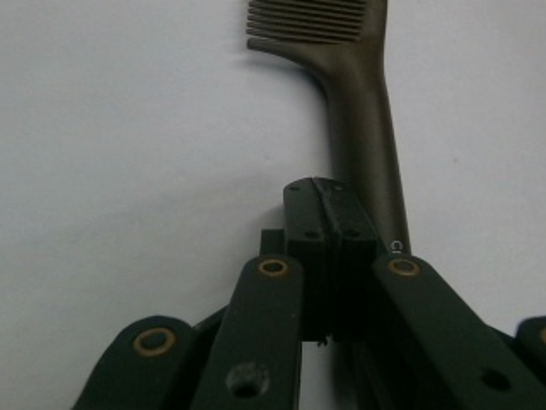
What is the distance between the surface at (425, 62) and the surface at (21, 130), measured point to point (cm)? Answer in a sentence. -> A straight line from the surface at (425, 62) to the surface at (21, 130) would be 14.0 centimetres long.
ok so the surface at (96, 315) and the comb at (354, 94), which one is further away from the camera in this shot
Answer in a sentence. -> When the surface at (96, 315) and the comb at (354, 94) are compared by camera distance, the farther is the comb at (354, 94).
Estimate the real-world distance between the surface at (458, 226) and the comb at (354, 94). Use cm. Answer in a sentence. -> The distance separating the surface at (458, 226) and the comb at (354, 94) is roughly 6.1 centimetres.
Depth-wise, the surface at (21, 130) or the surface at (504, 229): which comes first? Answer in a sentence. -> Of the two, the surface at (21, 130) and the surface at (504, 229), the one nearest the camera is the surface at (21, 130).
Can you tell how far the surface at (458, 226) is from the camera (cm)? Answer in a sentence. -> The image puts the surface at (458, 226) at a depth of 13.3 centimetres.
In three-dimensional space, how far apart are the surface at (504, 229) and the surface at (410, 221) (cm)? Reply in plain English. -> Straight-line distance, the surface at (504, 229) to the surface at (410, 221): 4.2 centimetres.
